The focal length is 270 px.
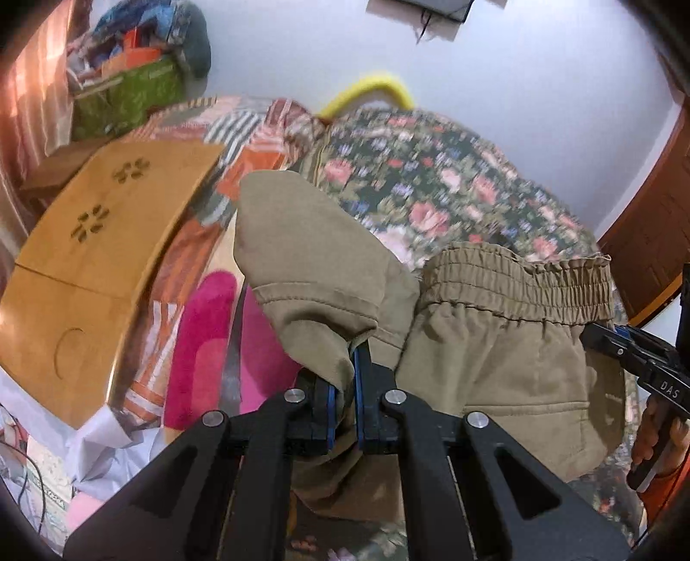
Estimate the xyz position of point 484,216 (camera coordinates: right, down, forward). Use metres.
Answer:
(0.225, -0.100, 0.382)

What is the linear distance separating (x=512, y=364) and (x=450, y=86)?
1364 millimetres

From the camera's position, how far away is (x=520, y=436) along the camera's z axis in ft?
0.365

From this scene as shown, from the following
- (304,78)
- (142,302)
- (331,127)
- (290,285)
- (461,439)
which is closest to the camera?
(461,439)

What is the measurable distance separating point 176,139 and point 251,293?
1.627 feet

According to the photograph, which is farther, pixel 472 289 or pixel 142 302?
pixel 142 302

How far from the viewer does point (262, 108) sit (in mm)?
595

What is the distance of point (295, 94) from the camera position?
1.052 m

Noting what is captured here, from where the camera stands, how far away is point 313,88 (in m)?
1.032

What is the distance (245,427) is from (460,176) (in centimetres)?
46.9

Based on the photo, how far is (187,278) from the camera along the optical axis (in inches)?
11.96

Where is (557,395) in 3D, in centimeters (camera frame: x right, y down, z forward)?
(14.4, 8.0, 12.5)

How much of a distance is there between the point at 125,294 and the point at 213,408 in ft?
0.608

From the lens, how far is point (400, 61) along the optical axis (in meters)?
0.904

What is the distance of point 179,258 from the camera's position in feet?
1.019

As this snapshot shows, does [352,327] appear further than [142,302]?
No

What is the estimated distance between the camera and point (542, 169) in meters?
1.253

